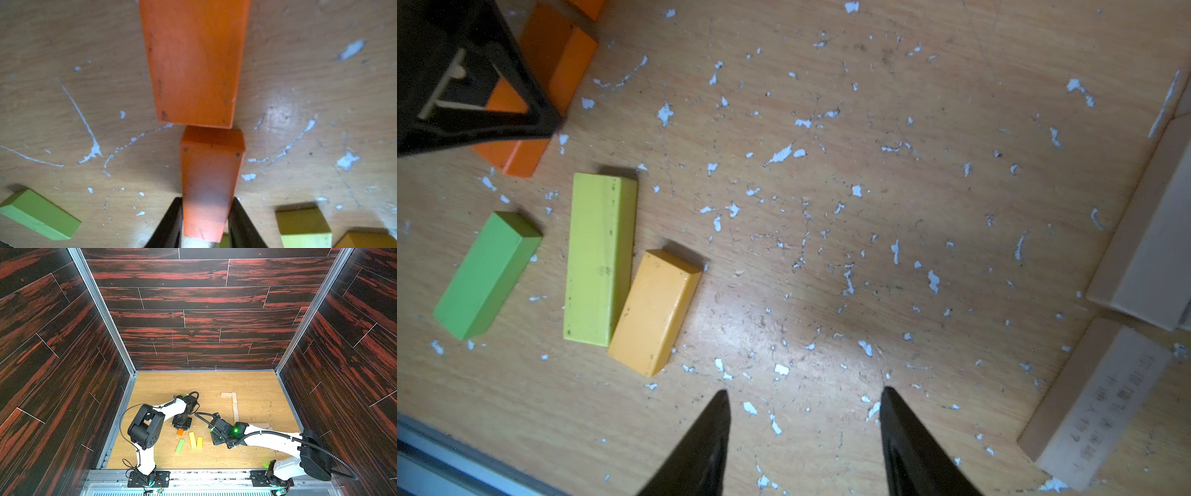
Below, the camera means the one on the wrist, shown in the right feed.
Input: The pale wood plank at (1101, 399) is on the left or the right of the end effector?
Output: right
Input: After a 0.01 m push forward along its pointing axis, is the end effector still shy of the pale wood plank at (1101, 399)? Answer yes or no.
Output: yes
